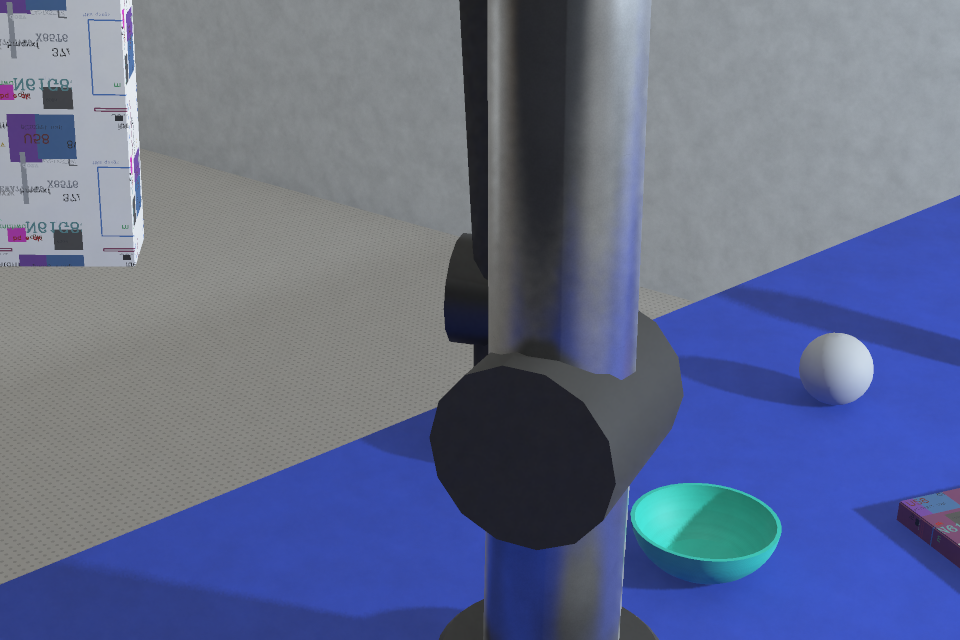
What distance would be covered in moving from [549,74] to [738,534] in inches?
18.41

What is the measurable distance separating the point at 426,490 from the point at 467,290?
0.161m

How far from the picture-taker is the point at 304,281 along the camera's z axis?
12.672ft

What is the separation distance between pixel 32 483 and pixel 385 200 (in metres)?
1.843

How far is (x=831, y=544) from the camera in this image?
1014 mm

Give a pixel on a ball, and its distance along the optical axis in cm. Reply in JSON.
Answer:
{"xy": [836, 368], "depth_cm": 119.1}

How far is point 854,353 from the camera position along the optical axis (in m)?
1.195

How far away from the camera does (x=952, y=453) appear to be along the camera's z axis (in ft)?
3.766

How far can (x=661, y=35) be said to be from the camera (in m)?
3.583

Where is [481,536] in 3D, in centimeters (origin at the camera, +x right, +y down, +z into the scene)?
(0.1, 16.1, 101.6)

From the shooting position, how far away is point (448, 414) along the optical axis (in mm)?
733

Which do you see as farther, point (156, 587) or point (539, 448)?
point (156, 587)

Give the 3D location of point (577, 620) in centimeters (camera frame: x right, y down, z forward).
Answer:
(5.6, 17.1, 77.8)

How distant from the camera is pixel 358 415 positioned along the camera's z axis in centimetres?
310.4

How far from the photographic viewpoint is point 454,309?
1.068 m

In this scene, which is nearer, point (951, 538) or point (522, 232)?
point (522, 232)

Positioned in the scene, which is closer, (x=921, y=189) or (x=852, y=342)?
(x=852, y=342)

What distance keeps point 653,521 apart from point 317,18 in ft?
11.668
